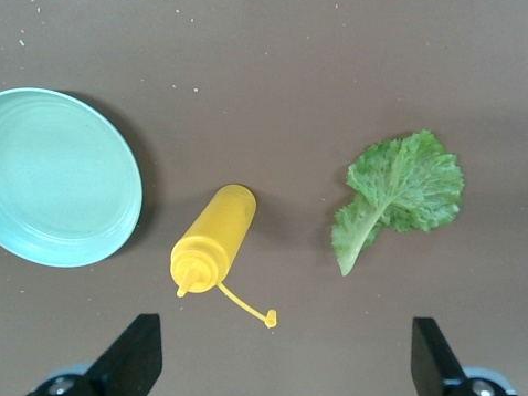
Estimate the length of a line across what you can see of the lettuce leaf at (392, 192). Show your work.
True size ≈ 14.3 cm
Edges: (335, 222), (456, 160)
Size in pixels = √((456 - 335)² + (222 - 160)²) = 136 px
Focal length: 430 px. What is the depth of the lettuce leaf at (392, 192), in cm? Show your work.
Depth = focal length · true size / size in pixels = 430 · 14.3 / 136 = 45.2 cm
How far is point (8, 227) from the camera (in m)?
0.47
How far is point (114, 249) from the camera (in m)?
0.47
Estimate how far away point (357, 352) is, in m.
0.53
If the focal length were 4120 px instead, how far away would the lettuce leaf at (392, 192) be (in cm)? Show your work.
Depth = focal length · true size / size in pixels = 4120 · 14.3 / 136 = 433.2 cm
